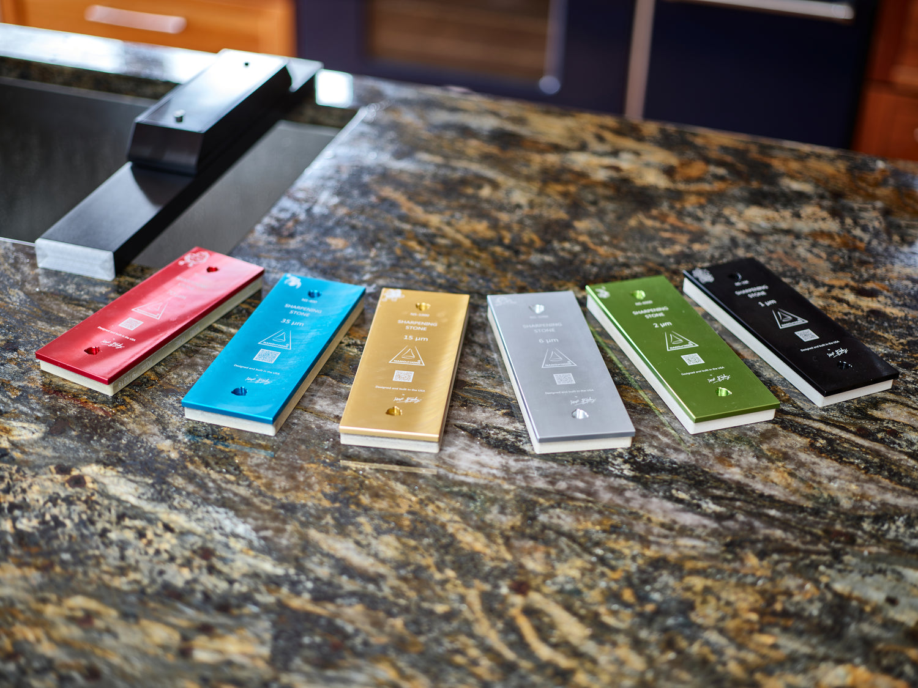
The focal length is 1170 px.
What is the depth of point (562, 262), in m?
1.049
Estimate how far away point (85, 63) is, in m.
1.308
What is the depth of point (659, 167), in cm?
120.2
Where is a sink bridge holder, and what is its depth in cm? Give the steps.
Pixel: (175, 161)
Edge pixels: (49, 268), (297, 59)
Apparent span = sqrt((297 - 49)^2 + (268 - 59)^2) = 324 px
Physical span: about 30.0 cm
Depth = focal length * physical span / apparent span = 1170 * 30.0 / 324 = 108.3 cm
